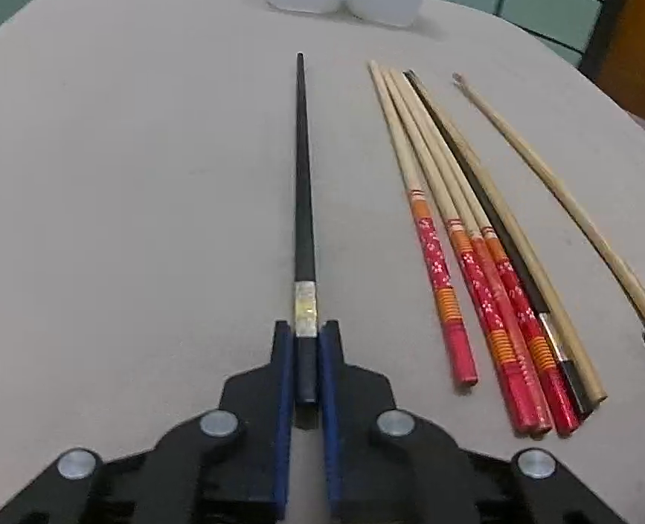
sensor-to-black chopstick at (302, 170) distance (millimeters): 185
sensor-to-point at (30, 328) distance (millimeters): 116
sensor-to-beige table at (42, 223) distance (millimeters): 145
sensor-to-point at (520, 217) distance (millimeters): 197
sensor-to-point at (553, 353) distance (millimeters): 140
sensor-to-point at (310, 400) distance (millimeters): 115
